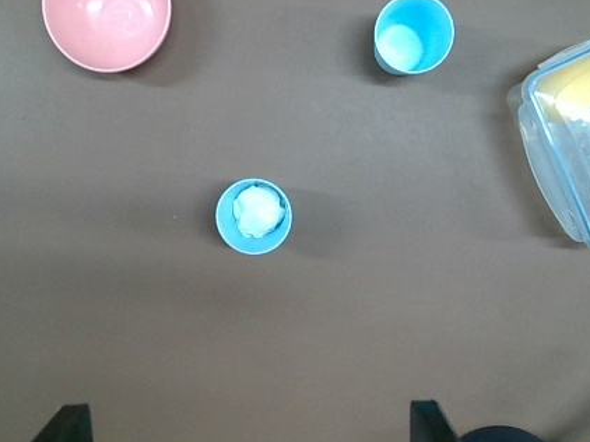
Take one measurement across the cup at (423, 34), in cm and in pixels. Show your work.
Actual size ≈ 8.6 cm
Endpoints: (373, 34), (453, 34)
Size in the image = 453 - 373 = 80 px
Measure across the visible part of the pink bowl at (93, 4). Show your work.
Actual size ≈ 13.4 cm
Endpoints: (42, 4), (171, 4)
Size in the image = 171 - 42 = 129 px
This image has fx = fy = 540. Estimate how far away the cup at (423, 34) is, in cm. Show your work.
Distance = focal length · actual size / size in the image = 540 · 8.6 / 80 = 58.0 cm
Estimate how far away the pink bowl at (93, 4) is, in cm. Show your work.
Distance = focal length · actual size / size in the image = 540 · 13.4 / 129 = 56.1 cm
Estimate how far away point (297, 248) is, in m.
0.63
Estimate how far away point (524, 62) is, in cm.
59.7
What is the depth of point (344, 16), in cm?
59.9
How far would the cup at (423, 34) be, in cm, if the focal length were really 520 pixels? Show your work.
Distance = focal length · actual size / size in the image = 520 · 8.6 / 80 = 55.9 cm
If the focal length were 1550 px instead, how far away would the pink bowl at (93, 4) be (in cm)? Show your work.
Distance = focal length · actual size / size in the image = 1550 · 13.4 / 129 = 161.0 cm
